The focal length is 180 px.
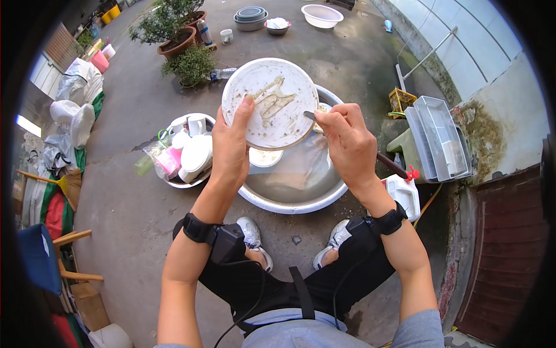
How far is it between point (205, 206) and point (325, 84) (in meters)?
0.953

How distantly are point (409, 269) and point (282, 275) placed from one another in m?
0.567

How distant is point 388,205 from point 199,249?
301mm

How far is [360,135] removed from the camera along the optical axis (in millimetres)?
216

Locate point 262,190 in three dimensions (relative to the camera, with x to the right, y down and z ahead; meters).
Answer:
(-0.082, 0.045, 0.740)

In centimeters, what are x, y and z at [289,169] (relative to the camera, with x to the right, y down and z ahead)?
(3.0, -4.0, 74.4)

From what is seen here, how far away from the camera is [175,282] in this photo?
0.213 meters

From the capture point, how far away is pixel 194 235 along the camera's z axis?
8.92 inches

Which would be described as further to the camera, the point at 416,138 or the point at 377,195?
the point at 416,138

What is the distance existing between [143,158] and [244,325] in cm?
69.2

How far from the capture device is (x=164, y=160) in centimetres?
60.0

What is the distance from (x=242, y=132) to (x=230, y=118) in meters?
0.033

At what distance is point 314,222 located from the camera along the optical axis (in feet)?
2.387

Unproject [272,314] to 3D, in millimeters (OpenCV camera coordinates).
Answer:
(-25, 337, 354)

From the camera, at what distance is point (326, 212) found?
0.739 meters

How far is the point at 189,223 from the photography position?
227 millimetres

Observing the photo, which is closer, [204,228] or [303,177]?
[204,228]

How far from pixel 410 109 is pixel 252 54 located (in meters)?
0.944

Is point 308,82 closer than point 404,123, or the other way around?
point 308,82

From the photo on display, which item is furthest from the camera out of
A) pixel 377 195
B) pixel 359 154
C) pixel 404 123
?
pixel 404 123

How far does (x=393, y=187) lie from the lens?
536mm

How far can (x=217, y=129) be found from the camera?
23.6 cm

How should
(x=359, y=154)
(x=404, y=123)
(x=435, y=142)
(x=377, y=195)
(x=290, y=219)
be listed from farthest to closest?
1. (x=404, y=123)
2. (x=290, y=219)
3. (x=435, y=142)
4. (x=377, y=195)
5. (x=359, y=154)
